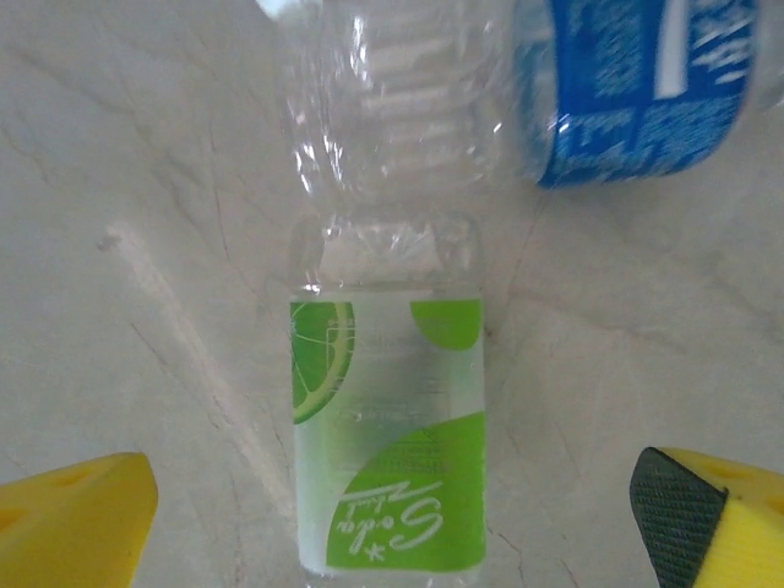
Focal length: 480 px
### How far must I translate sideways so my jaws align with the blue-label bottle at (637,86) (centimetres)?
Right by 5.8 cm

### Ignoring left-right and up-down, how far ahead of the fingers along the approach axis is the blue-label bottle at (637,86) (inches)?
2.2 in

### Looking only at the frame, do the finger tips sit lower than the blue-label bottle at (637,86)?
Yes

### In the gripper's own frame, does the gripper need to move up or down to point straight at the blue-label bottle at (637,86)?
Up

